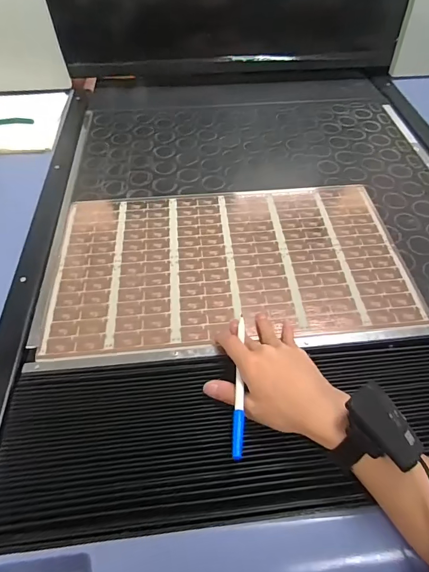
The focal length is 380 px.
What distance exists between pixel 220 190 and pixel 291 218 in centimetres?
14.8

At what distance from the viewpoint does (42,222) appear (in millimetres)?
632

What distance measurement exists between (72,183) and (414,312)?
0.59 meters

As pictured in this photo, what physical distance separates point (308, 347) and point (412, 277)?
0.654 feet

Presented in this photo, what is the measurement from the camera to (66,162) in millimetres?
729

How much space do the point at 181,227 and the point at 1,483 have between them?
1.322 ft

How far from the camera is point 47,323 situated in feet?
1.68

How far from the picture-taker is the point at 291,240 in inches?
23.39

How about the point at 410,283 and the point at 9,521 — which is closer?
the point at 9,521

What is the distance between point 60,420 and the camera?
0.44 m

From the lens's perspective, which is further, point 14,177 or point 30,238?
point 14,177

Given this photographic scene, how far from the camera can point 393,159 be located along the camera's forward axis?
715mm

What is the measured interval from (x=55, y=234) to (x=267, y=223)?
34.0 centimetres

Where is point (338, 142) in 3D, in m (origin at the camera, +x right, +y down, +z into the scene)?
(0.252, -0.290, 0.755)

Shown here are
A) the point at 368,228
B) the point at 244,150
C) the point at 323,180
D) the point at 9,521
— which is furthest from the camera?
the point at 244,150

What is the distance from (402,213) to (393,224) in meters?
0.04

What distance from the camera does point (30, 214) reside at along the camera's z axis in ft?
2.13

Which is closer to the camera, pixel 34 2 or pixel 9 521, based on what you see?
pixel 9 521

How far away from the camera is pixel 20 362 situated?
479 mm

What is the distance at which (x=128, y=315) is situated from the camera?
0.52 metres

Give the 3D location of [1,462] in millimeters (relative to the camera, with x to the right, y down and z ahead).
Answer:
(-219, 181, 405)

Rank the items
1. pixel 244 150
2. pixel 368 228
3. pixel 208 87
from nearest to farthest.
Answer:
pixel 368 228, pixel 244 150, pixel 208 87

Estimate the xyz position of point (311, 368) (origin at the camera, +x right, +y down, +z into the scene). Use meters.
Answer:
(0.103, 0.087, 0.402)
